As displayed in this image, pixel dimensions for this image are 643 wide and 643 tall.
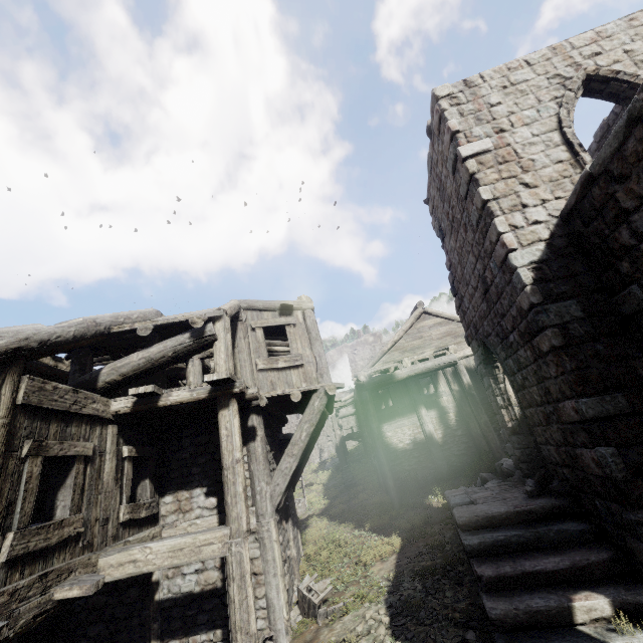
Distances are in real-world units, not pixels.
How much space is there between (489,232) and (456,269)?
376 cm

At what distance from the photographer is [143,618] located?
6.96 metres

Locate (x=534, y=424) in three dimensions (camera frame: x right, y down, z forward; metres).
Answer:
(5.03, 2.42, 7.57)

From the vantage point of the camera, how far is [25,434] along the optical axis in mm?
4652

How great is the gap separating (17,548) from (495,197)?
988cm

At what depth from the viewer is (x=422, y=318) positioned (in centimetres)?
1806

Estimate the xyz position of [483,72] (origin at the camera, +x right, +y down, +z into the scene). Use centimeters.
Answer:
(404, -619, 801)

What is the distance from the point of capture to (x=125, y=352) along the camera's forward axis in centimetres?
1135

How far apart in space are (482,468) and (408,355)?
6.32 metres

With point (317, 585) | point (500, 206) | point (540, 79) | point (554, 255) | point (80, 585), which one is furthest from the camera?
point (317, 585)

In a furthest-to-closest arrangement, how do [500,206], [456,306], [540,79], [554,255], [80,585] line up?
[456,306], [540,79], [500,206], [554,255], [80,585]

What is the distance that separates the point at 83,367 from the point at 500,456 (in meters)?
15.3

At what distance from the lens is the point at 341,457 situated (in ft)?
68.6

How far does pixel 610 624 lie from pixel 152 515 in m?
8.62

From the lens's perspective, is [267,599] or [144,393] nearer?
[144,393]

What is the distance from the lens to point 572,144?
21.9 ft

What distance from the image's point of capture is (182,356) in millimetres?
7082

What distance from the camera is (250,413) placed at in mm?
8664

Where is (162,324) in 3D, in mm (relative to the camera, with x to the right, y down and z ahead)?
(-3721, 59, 7512)

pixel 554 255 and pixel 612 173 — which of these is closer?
pixel 612 173

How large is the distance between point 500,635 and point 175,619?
648 cm

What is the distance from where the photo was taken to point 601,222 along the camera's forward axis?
535cm

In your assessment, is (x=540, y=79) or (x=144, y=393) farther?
(x=540, y=79)
